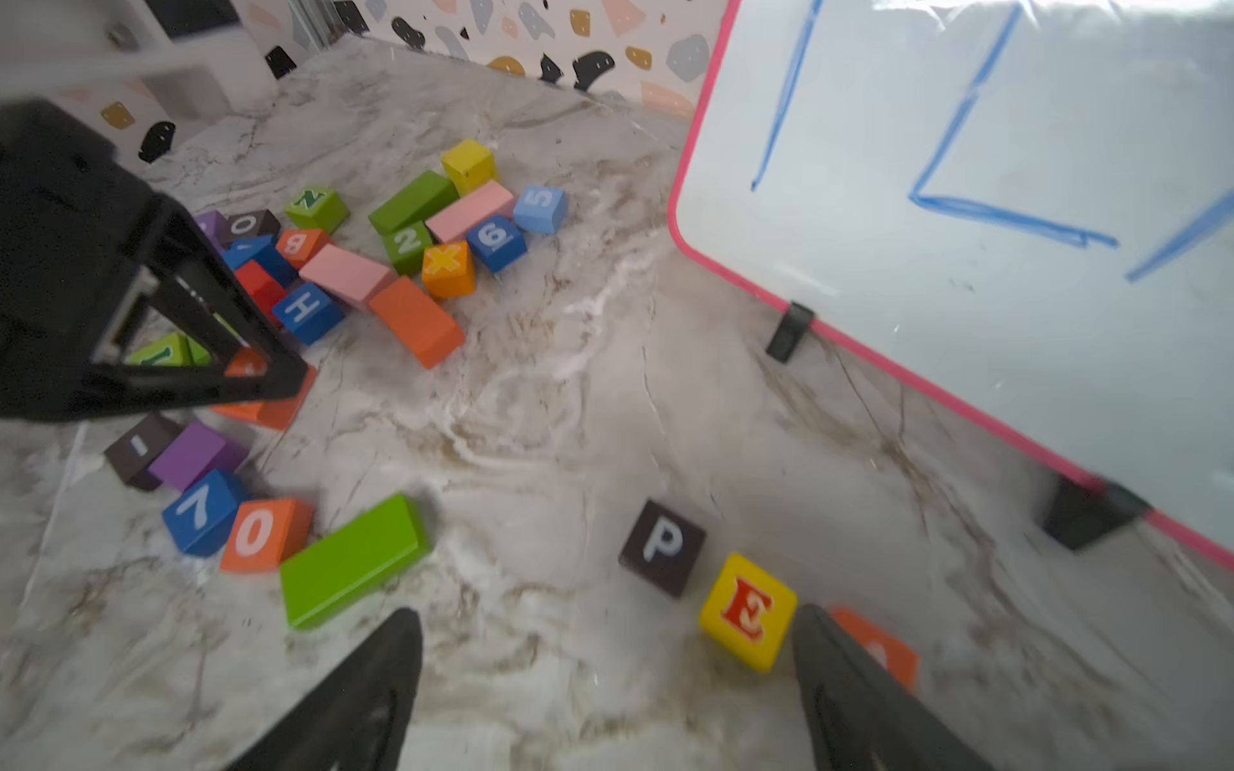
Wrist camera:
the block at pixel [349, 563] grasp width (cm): 3.1
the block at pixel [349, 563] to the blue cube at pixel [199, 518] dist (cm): 8.7
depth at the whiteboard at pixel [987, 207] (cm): 17.3
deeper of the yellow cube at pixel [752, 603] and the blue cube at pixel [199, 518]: blue cube
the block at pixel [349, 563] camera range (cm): 19.5
